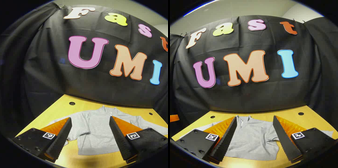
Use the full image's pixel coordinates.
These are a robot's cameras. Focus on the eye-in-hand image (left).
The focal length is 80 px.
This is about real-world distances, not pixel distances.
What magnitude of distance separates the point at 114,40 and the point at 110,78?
36.7 cm

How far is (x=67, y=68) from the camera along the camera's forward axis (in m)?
0.623

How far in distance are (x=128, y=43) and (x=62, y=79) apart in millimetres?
690

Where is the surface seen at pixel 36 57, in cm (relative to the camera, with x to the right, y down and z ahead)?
(-45.3, -27.7, 55.5)

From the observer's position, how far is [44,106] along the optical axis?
691 millimetres

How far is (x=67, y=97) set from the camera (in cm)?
68.4

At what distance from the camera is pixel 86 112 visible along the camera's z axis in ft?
1.566

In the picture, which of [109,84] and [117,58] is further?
[109,84]

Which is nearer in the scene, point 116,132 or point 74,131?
point 116,132

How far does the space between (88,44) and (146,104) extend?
0.872 metres

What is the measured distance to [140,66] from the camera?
484mm

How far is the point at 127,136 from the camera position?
54mm

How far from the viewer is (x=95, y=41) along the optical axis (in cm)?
49.5

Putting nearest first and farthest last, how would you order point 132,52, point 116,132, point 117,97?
point 116,132
point 132,52
point 117,97

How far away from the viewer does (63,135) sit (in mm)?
78

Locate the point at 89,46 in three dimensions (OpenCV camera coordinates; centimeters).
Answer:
(3.8, -33.5, 52.8)

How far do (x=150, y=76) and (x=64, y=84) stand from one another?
823 mm

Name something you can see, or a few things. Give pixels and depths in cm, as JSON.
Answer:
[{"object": "black cloth wall", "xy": [94, 88], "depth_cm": 63.4}, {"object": "yellow table", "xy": [63, 107], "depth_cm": 52.8}, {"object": "grey sweatshirt", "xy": [96, 130], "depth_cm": 32.4}]
